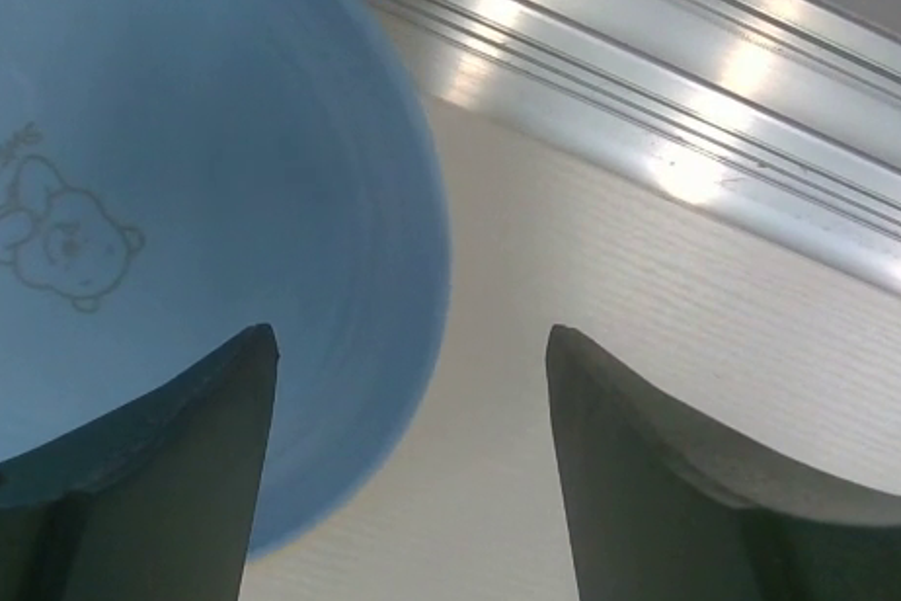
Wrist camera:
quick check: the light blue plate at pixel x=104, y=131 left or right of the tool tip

Left

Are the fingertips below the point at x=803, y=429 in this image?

No

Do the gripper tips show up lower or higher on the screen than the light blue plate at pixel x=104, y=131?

Lower

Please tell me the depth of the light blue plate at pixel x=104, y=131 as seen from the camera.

19.4 cm

